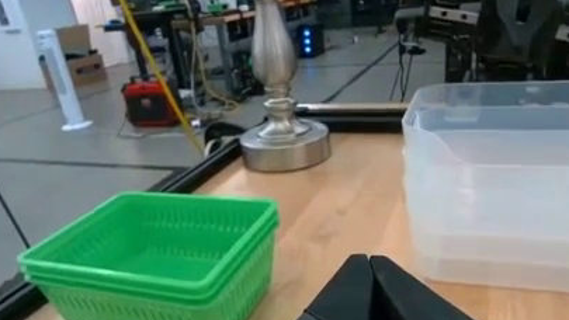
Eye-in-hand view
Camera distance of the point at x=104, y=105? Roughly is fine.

5.3 metres

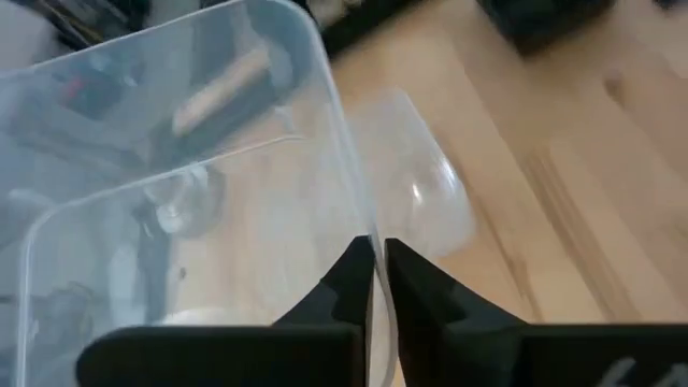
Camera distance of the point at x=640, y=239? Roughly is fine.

0.3 metres

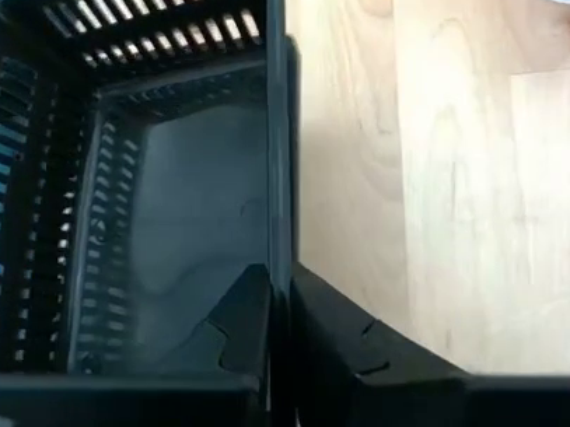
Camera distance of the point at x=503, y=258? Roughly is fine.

0.2 metres

